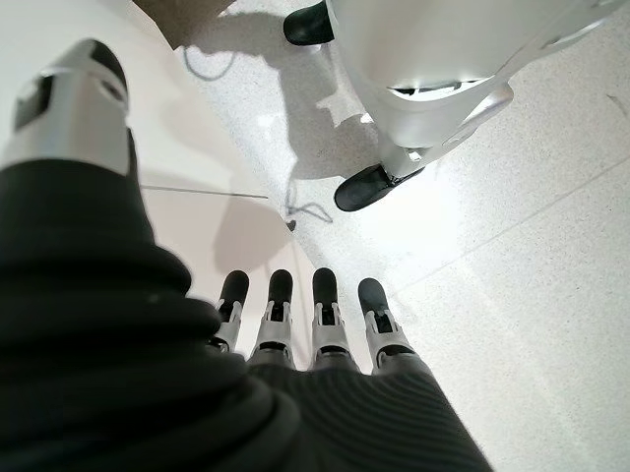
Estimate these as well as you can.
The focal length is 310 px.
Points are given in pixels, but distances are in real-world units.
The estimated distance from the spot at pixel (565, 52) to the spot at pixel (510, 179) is 25 cm.
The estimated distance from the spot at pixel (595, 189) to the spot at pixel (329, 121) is 49 cm.
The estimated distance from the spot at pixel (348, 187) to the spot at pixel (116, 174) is 54 cm.
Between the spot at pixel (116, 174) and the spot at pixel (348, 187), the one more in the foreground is the spot at pixel (116, 174).
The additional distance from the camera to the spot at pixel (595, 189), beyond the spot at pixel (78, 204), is 51 cm.
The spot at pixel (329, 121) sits 63 cm from the camera.
